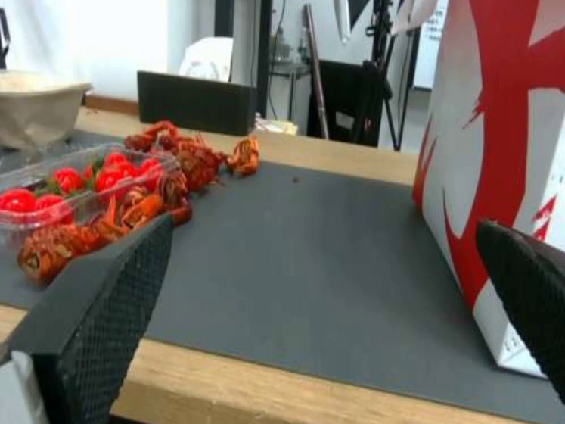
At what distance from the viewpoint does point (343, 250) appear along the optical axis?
0.353 m

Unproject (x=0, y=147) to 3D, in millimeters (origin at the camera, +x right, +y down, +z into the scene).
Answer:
(-401, -69, 526)

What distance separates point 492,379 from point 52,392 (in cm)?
23.3

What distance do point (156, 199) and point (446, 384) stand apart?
0.243m

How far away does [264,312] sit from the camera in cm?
25.8

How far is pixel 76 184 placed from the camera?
1.216ft

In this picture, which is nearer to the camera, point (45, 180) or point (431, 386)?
point (431, 386)

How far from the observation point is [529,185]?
209mm

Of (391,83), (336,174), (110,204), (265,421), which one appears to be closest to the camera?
(265,421)

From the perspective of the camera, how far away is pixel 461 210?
11.56 inches

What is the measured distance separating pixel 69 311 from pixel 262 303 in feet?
0.639

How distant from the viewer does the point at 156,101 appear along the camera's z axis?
748 mm

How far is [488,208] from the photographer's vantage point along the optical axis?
0.252 m

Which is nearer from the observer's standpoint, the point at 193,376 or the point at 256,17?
the point at 193,376

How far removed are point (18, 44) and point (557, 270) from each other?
1.112 meters

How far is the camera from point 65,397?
2.75 inches

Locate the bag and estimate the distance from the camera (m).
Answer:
[532, 126], 0.209 m

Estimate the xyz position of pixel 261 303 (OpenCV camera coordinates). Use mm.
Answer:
(-15, 50, 269)
